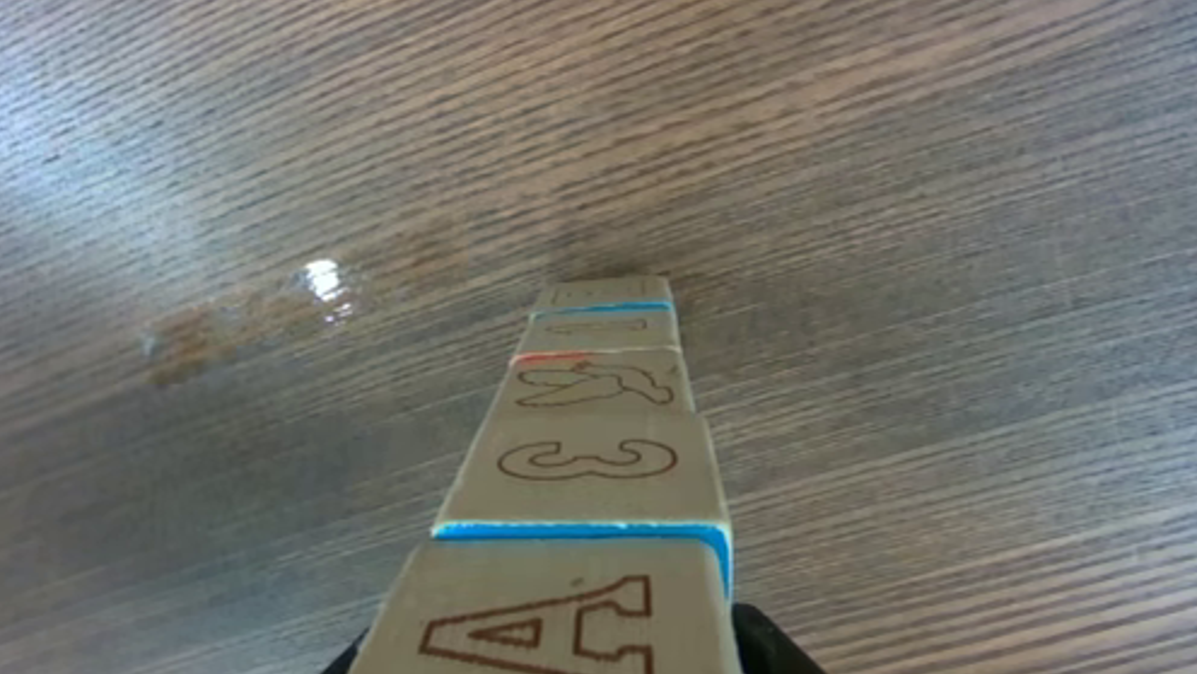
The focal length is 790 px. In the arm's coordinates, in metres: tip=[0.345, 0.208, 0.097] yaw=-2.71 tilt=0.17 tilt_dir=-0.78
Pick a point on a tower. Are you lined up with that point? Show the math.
Tower: pixel (585, 465)
Spot straight below the gripper: (603, 377)
Offset right in the picture ≈ 0.001 m
Offset up in the picture ≈ 0.024 m (as if seen from straight overhead; perspective puts the point's pixel below the landing spot)
Picture right, in the arm's axes = (cos(yaw), sin(yaw)) = (cos(-2.71), sin(-2.71)) = (-0.908, -0.418)
Picture up, in the arm's axes = (-sin(yaw), cos(yaw)) = (0.418, -0.908)
Move = offset right · picture right + offset up · picture up = 0.001 · (-0.908, -0.418) + 0.024 · (0.418, -0.908) = (0.009, -0.022) m
Goal = tip + move = (0.345, 0.208) + (0.009, -0.022) = (0.354, 0.186) m
Length of the move = √(0.009² + (-0.022)²) = 0.024 m
Lined up (within 0.02 m)? 0.024 ≥ 0.02, so no
